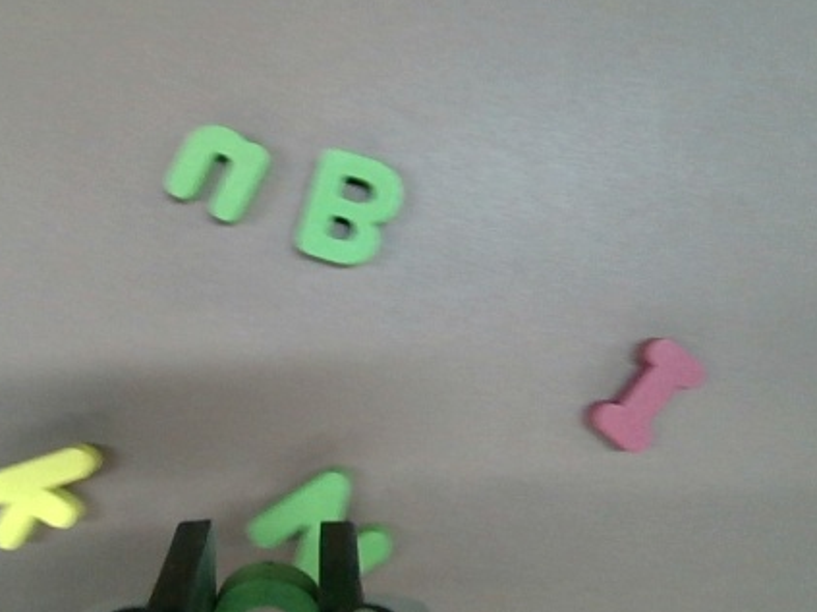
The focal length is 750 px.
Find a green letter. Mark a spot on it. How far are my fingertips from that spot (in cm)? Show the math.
Where the fingertips would meet: at (266, 560), depth ~ 16.4 cm
Green letter: at (215, 141), depth ~ 21.2 cm
Forward = object depth - fingertip depth = 21.2 - 16.4 = 4.8 cm
Right of the fingertips ~ -1.8 cm
Down from the fingertips ~ -10.1 cm
Distance = sqrt(forward**2 + right**2 + down**2) = sqrt(4.8**2 + (-1.8)**2 + (-10.1)**2) = 11.3 cm
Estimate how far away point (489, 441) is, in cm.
21.6
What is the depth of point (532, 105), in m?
0.22
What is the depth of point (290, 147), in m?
0.22
